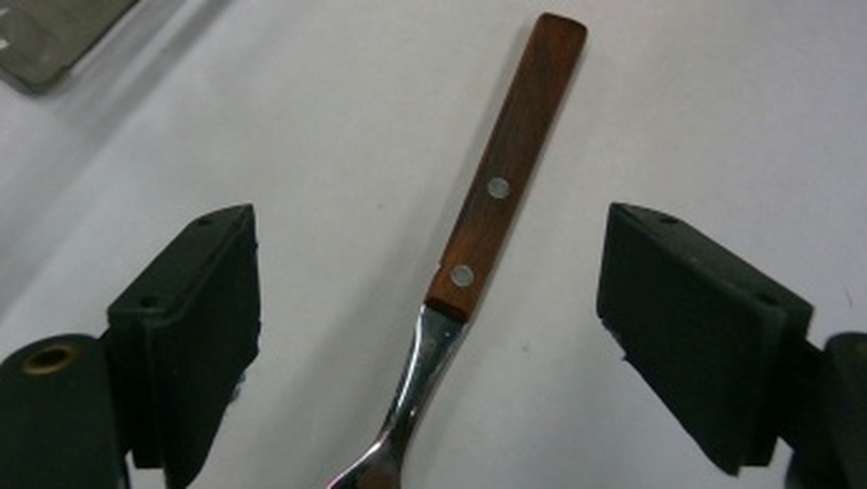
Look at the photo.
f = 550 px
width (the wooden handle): 14 mm.
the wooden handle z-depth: 166 mm.
